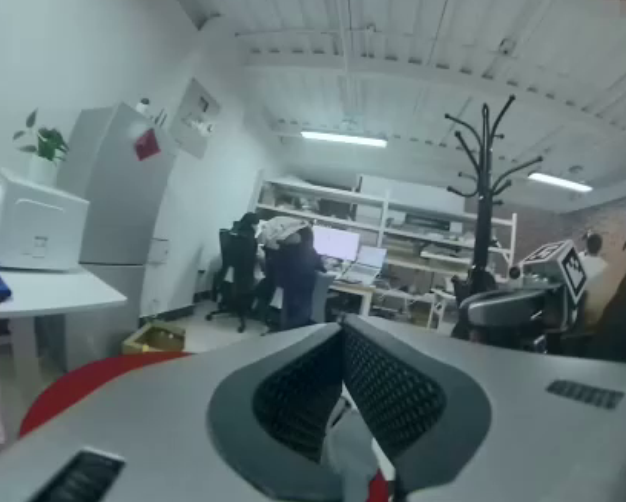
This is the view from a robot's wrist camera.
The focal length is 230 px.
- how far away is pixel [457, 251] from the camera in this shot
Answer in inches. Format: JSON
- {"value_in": 112.5}
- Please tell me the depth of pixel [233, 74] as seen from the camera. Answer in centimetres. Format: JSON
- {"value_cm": 193.0}
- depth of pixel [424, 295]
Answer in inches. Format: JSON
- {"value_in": 111.1}
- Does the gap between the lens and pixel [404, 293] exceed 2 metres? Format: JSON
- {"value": true}
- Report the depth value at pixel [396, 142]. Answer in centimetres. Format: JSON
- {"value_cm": 312.8}
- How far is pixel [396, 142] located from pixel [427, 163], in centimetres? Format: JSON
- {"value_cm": 70.3}
